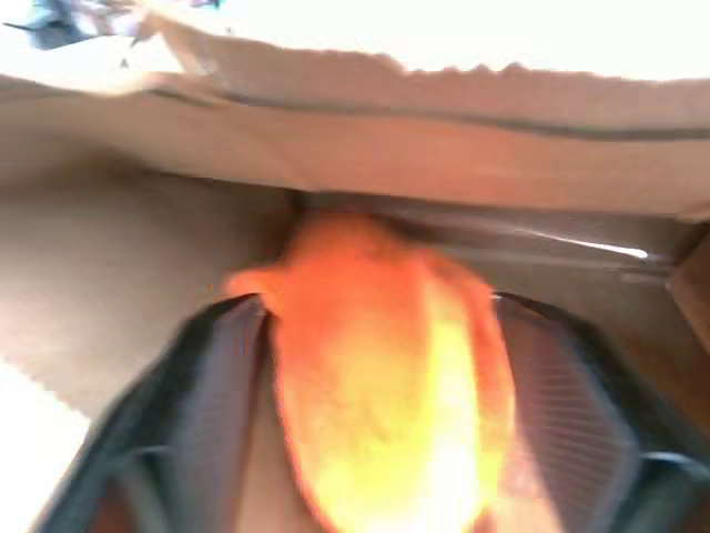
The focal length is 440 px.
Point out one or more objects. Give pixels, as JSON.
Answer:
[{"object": "orange plush toy", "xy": [388, 389]}]

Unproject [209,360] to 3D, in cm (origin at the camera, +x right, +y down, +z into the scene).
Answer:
(-2.3, 1.6, 7.1)

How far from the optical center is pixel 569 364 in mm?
72

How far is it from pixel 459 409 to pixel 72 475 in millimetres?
70

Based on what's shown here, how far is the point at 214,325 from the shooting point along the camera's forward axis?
78mm

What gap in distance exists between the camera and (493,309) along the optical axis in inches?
4.05

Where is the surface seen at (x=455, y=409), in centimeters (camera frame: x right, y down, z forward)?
(2.3, 3.1, 9.3)

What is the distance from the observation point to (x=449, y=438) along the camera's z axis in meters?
0.09

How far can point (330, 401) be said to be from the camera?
96 mm

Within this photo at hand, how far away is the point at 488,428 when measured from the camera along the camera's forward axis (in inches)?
3.66

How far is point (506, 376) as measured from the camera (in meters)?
0.09

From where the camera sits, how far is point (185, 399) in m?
0.07
